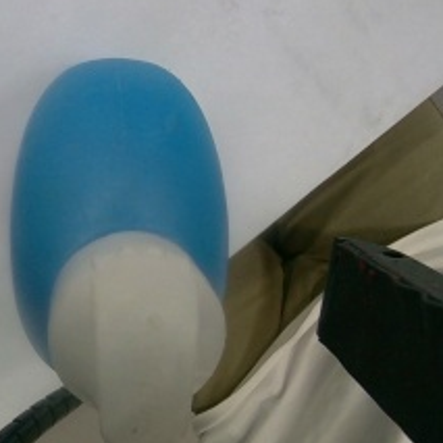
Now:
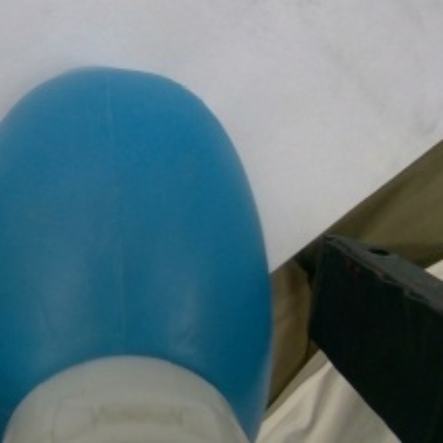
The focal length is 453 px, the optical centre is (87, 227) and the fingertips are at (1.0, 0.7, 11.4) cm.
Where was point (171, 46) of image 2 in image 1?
[159, 47]
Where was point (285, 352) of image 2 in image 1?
[258, 326]
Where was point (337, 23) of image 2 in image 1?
[297, 30]
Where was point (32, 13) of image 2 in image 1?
[40, 18]
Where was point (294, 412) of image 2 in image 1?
[267, 380]
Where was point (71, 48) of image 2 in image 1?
[74, 49]
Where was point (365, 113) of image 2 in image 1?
[321, 106]
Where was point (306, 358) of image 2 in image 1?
[280, 329]
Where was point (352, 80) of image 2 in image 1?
[310, 78]
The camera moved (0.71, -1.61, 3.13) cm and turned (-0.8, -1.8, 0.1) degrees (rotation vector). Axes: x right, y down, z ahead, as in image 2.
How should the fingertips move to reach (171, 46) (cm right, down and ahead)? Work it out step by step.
Match in image 1: (159, 47)
Lens distortion: small
Without the rotation = (159, 47) rotated by (0.8, 1.8, -0.1) degrees = (174, 38)
Parallax in y = 38 - 46 = -8 px, too small to triangulate
Estimated depth ≈ 19.6 cm
Right of the camera = (x - centre x) · depth / focal length = (171 - 87) · 19.6 / 453 = 3.6 cm
Down from the camera = (y - centre y) · depth / focal length = (46 - 227) · 19.6 / 453 = -7.8 cm
Offset = (right, down, depth) - fingertips = (3.6, -7.8, 19.6) - (1.0, 0.7, 11.4) = (2.6, -8.5, 8.2) cm
Would the fingertips close on that exact spot? no
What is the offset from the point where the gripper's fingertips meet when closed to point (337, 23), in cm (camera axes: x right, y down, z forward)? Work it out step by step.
Match in image 1: (297, 30)
Lens distortion: small
Without the rotation = (297, 30) rotated by (0.8, 1.8, -0.1) degrees = (316, 19)
Parallax in x = 316 - 337 = -21 px
Pixels from centre = 316 - 87 = 229 px
Depth = (focal length · move right - pixels from centre · move ahead) / parallax = (453 · 0.71 - 229 · 3.13) / (-21) = (321.63 - 716.77) / (-21) = -395.14 / (-21) = 18.8 cm
Right of the camera = (x - centre x) · depth / focal length = (337 - 87) · 18.8 / 453 = 10.4 cm
Down from the camera = (y - centre y) · depth / focal length = (23 - 227) · 18.8 / 453 = -8.5 cm
Offset = (right, down, depth) - fingertips = (10.4, -8.5, 18.8) - (1.0, 0.7, 11.4) = (9.4, -9.2, 7.4) cm
Would the fingertips close on that exact spot? no
